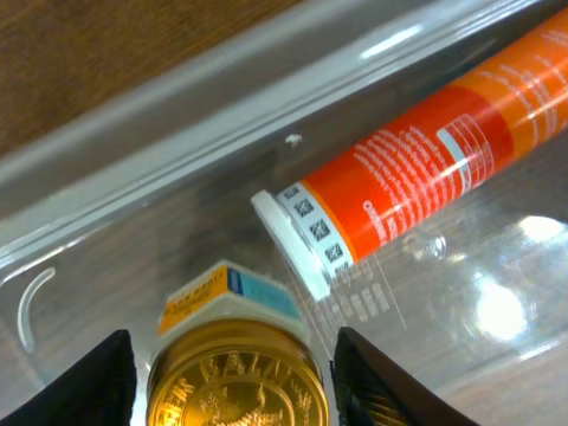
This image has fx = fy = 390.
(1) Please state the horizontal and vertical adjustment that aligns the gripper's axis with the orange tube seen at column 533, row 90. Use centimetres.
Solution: 7.4 cm to the right and 5.8 cm up
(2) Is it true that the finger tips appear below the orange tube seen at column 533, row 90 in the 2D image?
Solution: yes
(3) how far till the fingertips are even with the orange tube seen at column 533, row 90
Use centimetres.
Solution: 2.8 cm
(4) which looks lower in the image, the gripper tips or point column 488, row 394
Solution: point column 488, row 394
